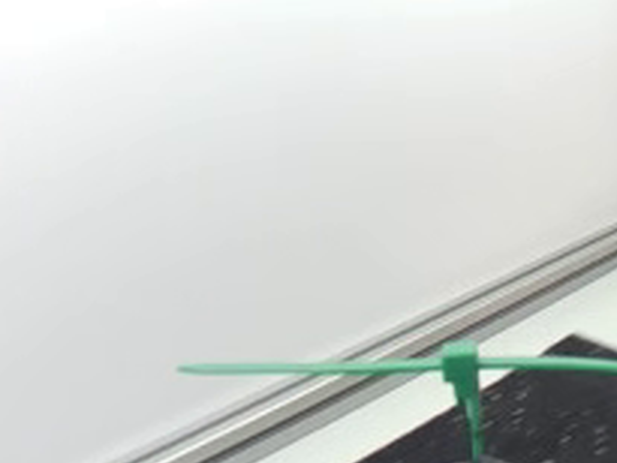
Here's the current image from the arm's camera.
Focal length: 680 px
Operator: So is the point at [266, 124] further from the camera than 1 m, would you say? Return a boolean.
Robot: False
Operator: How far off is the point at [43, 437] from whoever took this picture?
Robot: 0.50 m.
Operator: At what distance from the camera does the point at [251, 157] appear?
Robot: 0.57 m.
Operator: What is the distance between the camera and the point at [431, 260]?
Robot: 0.69 m.
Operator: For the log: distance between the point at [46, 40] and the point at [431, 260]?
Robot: 0.43 m.
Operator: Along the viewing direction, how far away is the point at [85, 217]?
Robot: 0.50 m.
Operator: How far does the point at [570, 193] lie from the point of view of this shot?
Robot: 0.78 m.
